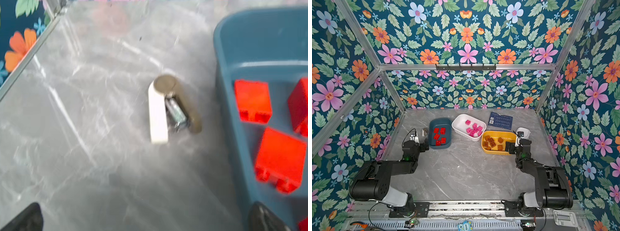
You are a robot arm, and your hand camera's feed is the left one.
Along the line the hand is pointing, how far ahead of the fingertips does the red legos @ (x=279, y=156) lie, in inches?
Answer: Something like 2.6 inches.
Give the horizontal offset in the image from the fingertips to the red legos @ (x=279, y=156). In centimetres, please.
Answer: It's 10.5 centimetres right.
